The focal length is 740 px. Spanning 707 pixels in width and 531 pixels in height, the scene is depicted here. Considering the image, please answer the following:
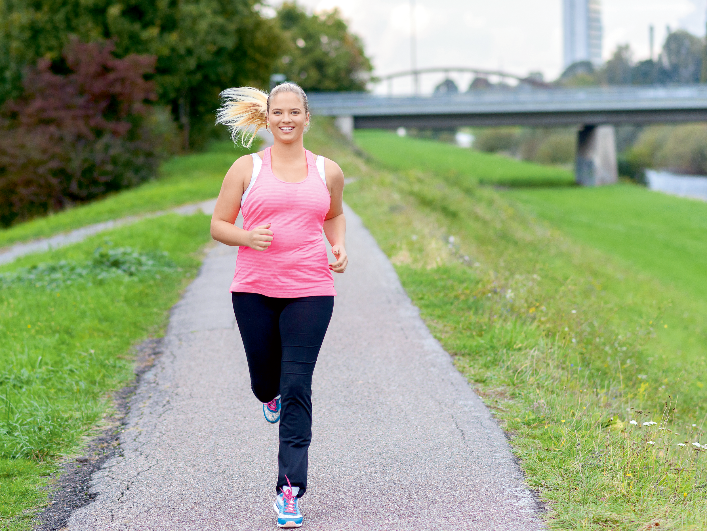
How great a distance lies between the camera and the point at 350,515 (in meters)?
3.71

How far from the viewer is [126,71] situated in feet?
82.4

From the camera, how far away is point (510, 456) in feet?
14.1

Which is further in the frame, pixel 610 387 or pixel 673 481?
pixel 610 387

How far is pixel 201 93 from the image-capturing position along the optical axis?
3886 cm

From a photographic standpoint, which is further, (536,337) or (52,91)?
(52,91)

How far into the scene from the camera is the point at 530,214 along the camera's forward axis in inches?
1114

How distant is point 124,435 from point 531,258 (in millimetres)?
10136

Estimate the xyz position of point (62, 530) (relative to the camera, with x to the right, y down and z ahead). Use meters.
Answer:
(-1.45, 1.32, 3.72)

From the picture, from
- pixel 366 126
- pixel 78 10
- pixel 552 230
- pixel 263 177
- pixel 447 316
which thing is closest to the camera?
pixel 263 177

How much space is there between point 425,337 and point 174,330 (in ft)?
8.88

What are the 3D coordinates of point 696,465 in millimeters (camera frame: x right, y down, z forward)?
(1945, 1133, 4210)

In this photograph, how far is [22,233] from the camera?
17881 mm

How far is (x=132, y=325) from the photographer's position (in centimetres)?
795

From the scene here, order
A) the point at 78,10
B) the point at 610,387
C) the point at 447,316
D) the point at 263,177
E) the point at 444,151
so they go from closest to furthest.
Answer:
the point at 263,177, the point at 610,387, the point at 447,316, the point at 78,10, the point at 444,151

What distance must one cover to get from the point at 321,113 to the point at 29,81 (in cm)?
2233

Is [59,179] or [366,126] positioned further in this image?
[366,126]

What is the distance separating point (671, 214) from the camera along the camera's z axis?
33306 mm

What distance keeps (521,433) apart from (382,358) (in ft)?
6.58

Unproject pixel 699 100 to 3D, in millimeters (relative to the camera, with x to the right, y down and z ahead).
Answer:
(20797, -9901, 44569)

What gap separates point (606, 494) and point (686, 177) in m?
64.3

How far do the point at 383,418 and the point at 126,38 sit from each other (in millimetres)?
27554

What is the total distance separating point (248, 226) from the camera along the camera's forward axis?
369 centimetres
